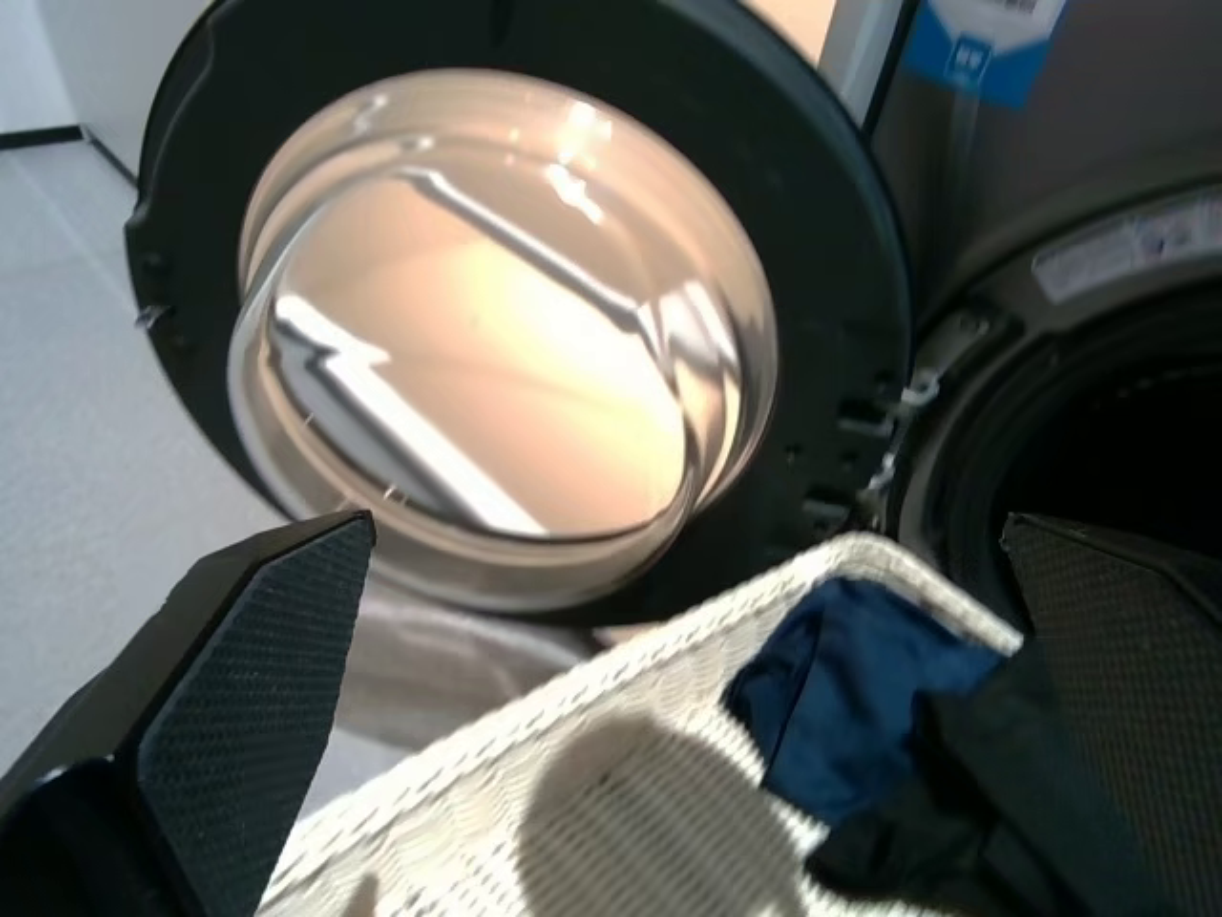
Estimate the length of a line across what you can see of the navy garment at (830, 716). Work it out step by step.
Physical span ≈ 13.1 cm
Edges: (771, 792), (917, 605)
Span in pixels = √((917 - 771)² + (792 - 605)²) = 237 px
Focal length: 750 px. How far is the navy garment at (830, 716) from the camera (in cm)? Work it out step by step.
Depth = focal length · physical span / span in pixels = 750 · 13.1 / 237 = 41.5 cm
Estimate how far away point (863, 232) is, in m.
0.332
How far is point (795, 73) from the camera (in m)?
0.306
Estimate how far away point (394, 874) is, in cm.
28.0
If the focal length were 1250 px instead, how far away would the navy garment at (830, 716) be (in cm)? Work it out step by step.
Depth = focal length · physical span / span in pixels = 1250 · 13.1 / 237 = 69.1 cm
